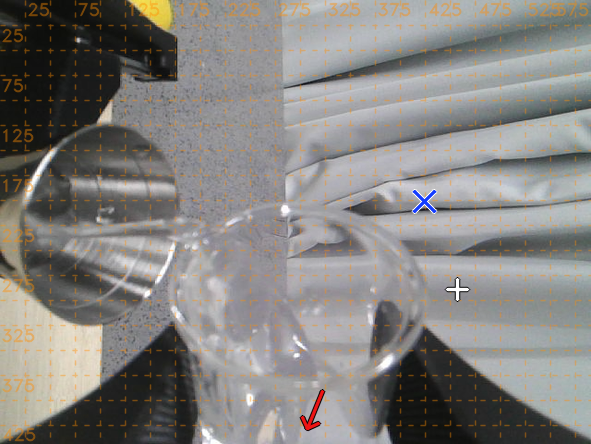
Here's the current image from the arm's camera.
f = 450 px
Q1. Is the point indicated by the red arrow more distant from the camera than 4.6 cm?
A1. Yes

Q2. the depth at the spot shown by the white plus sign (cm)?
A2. Estimated at 51.9 cm.

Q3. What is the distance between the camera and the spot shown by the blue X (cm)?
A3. Maybe 52.0 cm.

